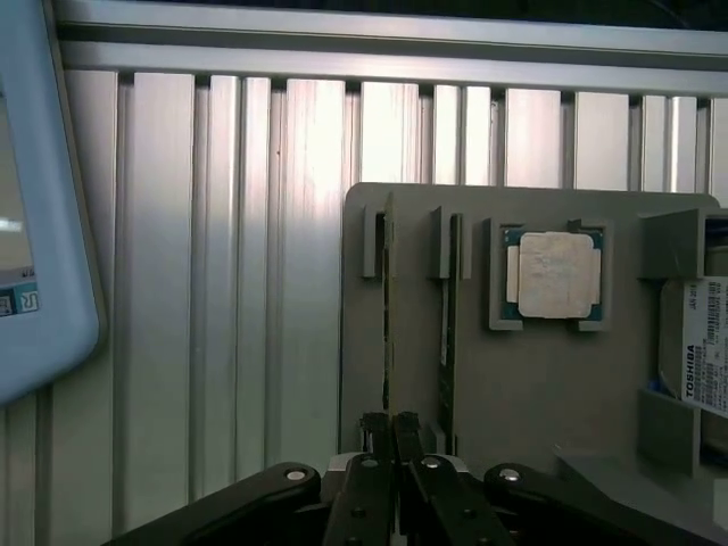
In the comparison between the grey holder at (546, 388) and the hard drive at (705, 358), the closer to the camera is the hard drive.
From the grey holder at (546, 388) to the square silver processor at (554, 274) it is 0.062 m.
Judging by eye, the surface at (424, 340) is 0.236 m from the camera.
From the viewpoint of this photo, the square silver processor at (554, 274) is 0.227 m away.
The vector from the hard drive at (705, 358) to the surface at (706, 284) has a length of 0.034 m.
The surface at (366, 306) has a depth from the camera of 0.236 m.
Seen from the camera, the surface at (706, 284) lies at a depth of 0.206 m.
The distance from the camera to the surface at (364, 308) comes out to 0.236 m.
